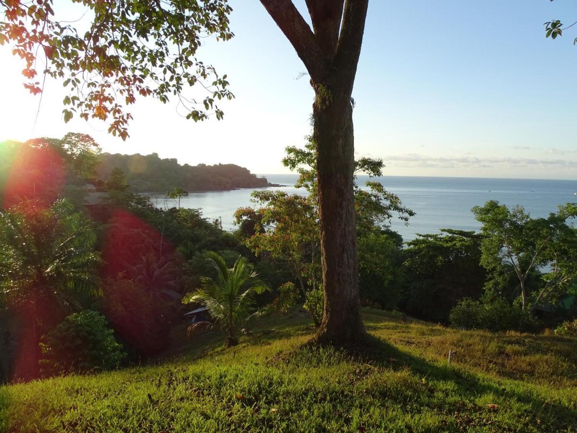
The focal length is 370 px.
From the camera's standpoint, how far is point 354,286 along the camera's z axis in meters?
5.83

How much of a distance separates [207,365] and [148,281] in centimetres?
2145

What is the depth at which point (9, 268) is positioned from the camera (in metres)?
12.2

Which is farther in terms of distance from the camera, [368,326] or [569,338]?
[368,326]

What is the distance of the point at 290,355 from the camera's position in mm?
5957

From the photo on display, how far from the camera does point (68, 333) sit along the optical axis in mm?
10586

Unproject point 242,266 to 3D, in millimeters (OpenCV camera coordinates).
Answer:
(-1337, 1448, 10766)

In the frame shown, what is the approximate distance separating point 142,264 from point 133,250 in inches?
63.6

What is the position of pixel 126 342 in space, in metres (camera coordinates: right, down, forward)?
(-7.40, 5.77, 17.08)

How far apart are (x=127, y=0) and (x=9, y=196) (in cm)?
2654

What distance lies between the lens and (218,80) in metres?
6.44

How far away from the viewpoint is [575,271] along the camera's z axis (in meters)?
15.4

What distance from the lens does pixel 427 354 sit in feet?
22.7

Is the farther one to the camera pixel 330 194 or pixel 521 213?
pixel 521 213

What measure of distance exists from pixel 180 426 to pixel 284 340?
21.4ft

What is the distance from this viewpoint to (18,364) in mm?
14281

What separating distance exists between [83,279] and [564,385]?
13.3 metres

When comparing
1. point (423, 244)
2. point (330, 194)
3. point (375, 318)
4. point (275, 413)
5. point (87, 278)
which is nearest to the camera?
point (275, 413)

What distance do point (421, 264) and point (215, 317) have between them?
20899 millimetres

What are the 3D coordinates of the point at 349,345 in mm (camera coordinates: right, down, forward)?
(949, 2015, 5828)

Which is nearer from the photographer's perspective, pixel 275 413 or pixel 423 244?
pixel 275 413

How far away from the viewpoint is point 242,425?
11.7 ft

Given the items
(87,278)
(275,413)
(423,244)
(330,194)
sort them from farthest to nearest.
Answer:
(423,244) > (87,278) > (330,194) > (275,413)
